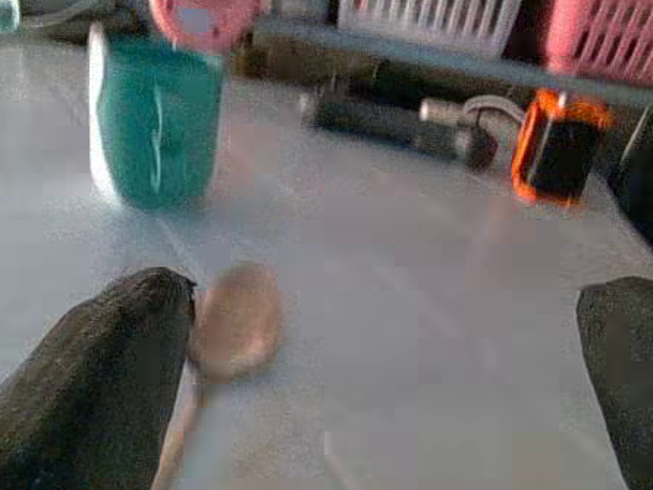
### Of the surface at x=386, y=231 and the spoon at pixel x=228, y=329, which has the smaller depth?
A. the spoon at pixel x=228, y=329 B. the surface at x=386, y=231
A

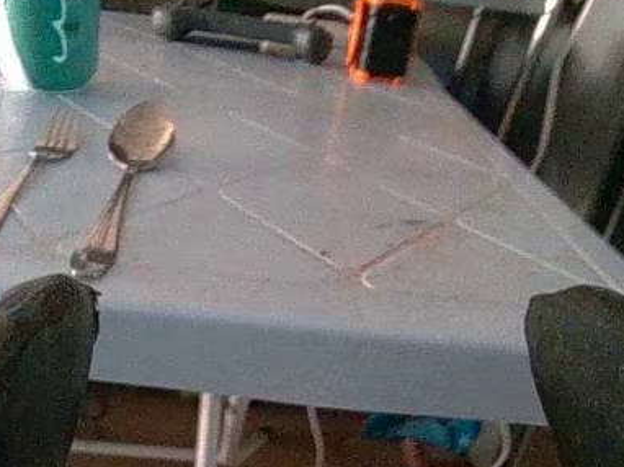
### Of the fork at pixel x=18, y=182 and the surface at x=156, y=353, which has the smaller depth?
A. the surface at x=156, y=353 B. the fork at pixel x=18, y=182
A

